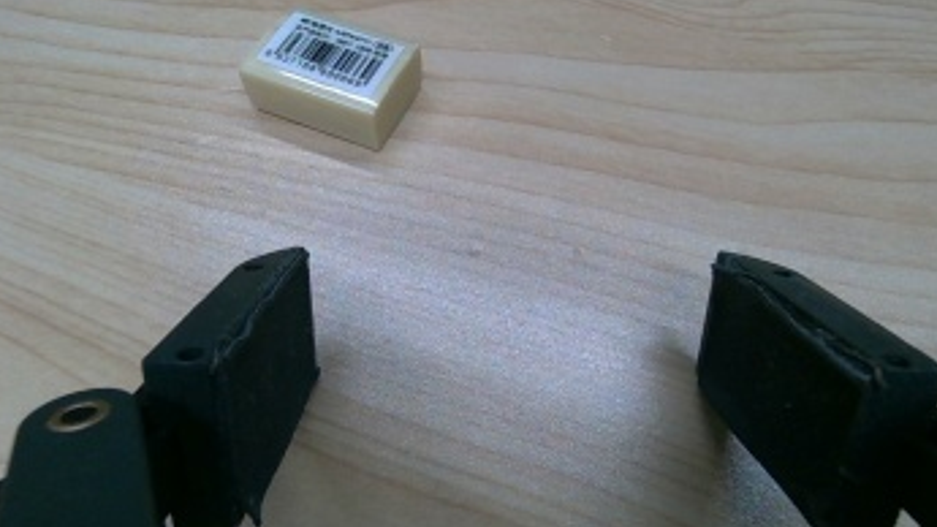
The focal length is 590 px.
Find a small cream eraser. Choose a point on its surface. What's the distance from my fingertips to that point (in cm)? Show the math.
Where the fingertips would meet: at (504, 305), depth ≈ 11.2 cm
Small cream eraser: at (329, 74), depth ≈ 12.1 cm
Forward = object depth - fingertip depth = 12.1 - 11.2 = 0.9 cm
Right of the fingertips ≈ -3.5 cm
Down from the fingertips ≈ -4.7 cm
Distance = √(forward² + right² + down²) = √(0.9² + (-3.5)² + (-4.7)²) = 5.9 cm
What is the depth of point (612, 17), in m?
0.15
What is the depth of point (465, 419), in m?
0.10
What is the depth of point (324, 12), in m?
0.15
